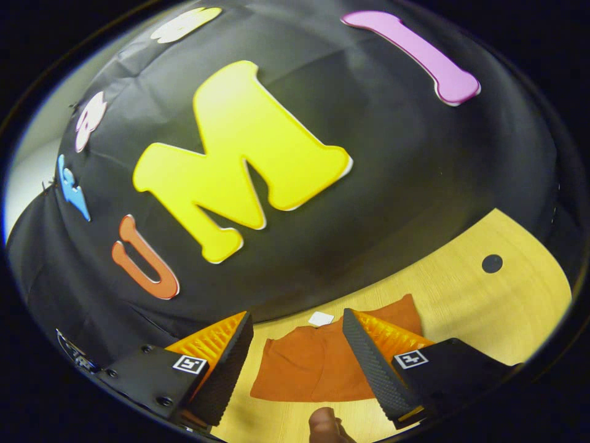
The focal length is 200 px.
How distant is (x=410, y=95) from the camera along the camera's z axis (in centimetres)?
21.2

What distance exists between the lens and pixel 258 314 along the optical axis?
0.582 m

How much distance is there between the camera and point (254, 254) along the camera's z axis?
403 mm

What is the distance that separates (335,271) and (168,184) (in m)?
0.421

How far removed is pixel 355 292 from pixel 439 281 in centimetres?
24.0

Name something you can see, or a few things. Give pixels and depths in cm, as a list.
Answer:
- small white tag [322, 317]: 50.1 cm

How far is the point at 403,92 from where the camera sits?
0.212m

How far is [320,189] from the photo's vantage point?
31.7 cm

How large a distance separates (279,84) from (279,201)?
22.1cm

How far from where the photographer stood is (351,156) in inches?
11.16

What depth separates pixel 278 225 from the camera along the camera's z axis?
35.9cm

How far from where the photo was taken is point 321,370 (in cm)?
32.6

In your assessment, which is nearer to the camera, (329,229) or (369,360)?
(369,360)

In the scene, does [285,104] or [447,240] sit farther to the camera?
[447,240]

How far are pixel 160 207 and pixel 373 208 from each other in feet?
1.400

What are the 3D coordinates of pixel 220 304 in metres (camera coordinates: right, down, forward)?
(-0.235, 0.292, 0.537)

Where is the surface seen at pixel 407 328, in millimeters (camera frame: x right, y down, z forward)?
(234, 250, 301)

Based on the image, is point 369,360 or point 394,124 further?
point 394,124
